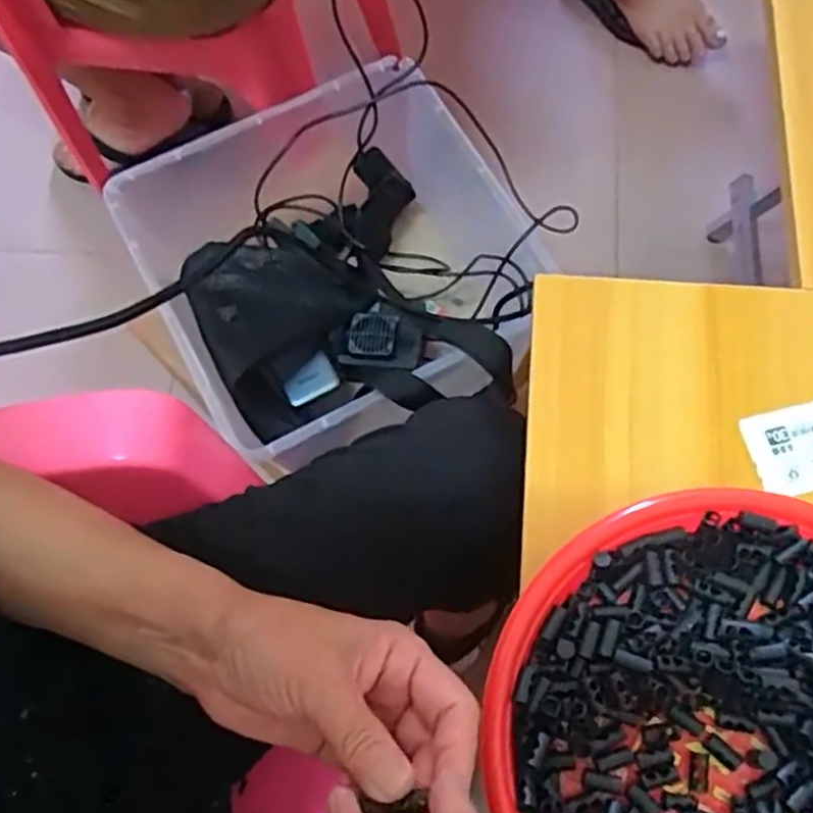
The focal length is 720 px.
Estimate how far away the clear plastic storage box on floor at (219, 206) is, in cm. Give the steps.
Endpoints: (173, 342), (508, 191)
Physical span ≈ 34.2 cm
Span in pixels = sqrt((508 - 173)^2 + (342 - 191)^2) = 367 px
Depth = focal length * physical span / span in pixels = 720 * 34.2 / 367 = 67.1 cm
